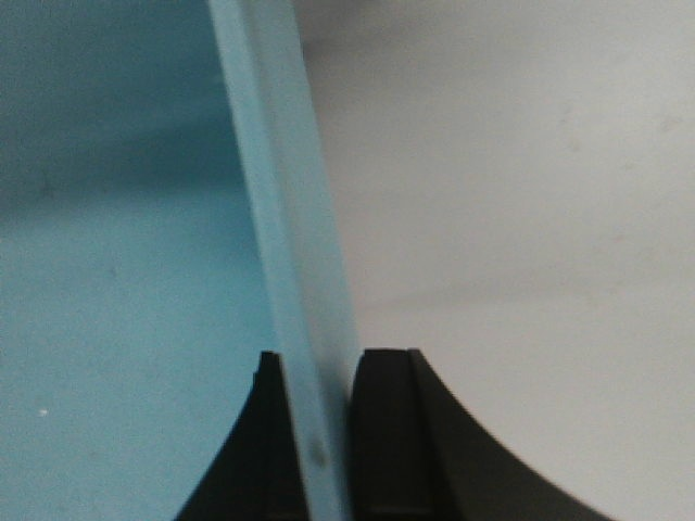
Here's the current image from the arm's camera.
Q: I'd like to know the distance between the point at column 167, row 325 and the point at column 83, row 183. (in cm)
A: Around 6.3 cm.
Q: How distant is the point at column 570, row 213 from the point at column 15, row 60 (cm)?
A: Somewhere around 25.4 cm.
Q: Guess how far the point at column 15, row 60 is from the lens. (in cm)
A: 19.0 cm, roughly.
